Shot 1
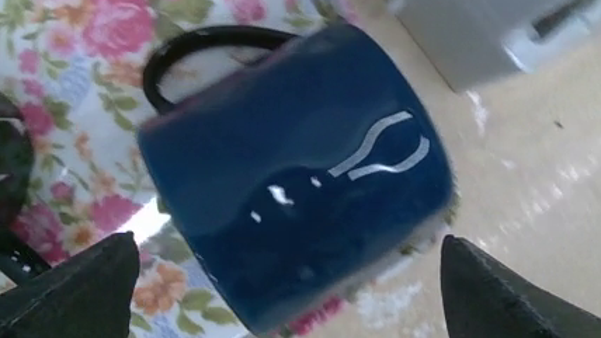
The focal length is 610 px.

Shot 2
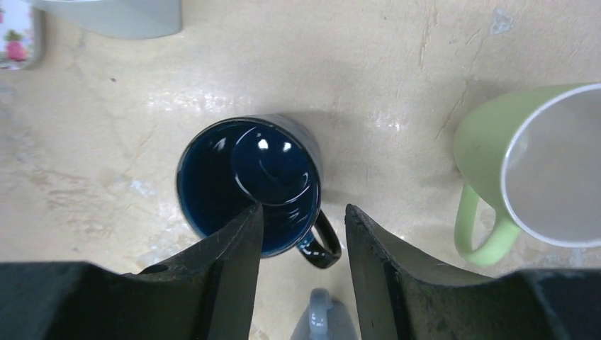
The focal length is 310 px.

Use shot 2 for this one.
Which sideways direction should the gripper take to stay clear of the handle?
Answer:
left
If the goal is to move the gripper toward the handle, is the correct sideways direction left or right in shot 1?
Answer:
left
